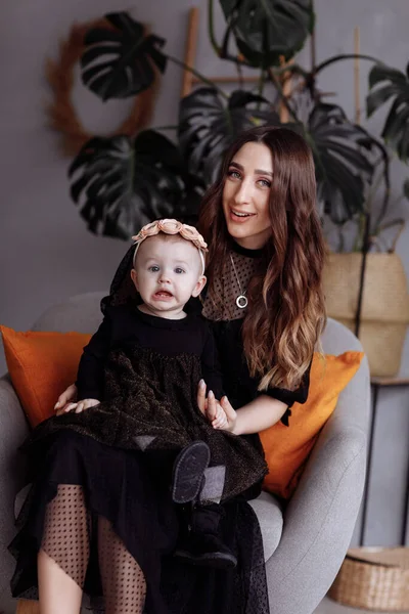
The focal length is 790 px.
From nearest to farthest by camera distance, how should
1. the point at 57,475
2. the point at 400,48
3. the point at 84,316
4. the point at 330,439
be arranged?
1. the point at 57,475
2. the point at 330,439
3. the point at 84,316
4. the point at 400,48

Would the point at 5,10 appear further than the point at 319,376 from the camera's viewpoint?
Yes

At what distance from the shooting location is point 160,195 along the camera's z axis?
255cm

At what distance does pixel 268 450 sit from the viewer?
1900 mm

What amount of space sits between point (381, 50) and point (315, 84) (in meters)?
0.27

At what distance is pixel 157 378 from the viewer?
5.48 ft

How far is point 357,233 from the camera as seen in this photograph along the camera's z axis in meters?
2.85

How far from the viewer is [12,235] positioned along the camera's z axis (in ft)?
11.0

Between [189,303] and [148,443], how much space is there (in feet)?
1.45

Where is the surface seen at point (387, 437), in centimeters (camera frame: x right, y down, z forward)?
(68, 48, 292)

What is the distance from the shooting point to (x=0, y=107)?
3.33 metres

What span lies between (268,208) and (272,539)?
2.44ft

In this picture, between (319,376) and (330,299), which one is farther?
(330,299)

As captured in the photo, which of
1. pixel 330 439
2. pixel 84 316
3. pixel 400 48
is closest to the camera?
pixel 330 439

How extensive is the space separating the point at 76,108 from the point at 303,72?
41.0 inches

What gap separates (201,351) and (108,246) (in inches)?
61.9

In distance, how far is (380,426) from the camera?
292cm

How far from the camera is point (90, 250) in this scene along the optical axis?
3.26 m

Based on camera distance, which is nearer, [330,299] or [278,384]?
[278,384]

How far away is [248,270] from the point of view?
6.37ft

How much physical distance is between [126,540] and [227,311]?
676mm

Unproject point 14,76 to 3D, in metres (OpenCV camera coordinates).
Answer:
(-0.80, -0.97, 3.30)

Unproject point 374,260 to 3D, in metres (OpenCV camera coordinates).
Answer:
(0.54, -0.15, 2.50)
